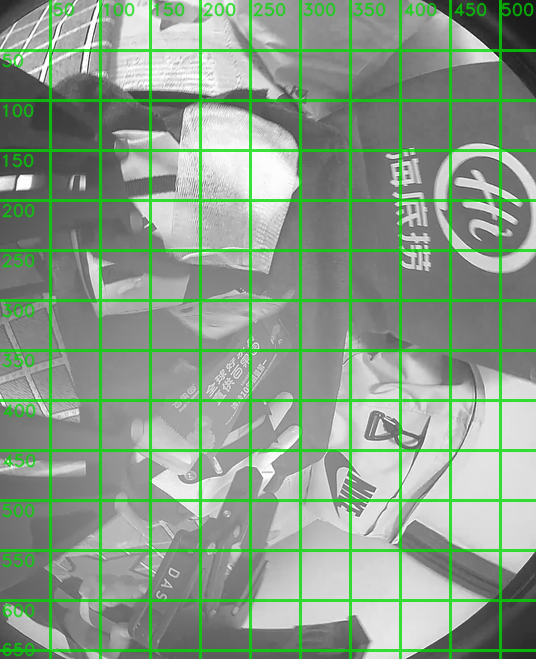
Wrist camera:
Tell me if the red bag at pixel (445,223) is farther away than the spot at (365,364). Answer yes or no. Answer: No.
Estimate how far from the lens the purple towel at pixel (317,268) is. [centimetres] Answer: 21.3 cm.
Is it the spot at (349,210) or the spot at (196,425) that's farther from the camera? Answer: The spot at (349,210).
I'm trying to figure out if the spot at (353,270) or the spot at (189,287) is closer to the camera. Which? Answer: The spot at (189,287).
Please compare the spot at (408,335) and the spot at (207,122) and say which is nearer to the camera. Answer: The spot at (207,122).
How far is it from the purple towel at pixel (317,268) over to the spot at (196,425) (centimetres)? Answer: 16.1 cm.
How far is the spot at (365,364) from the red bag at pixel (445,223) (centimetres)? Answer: 17.6 cm.
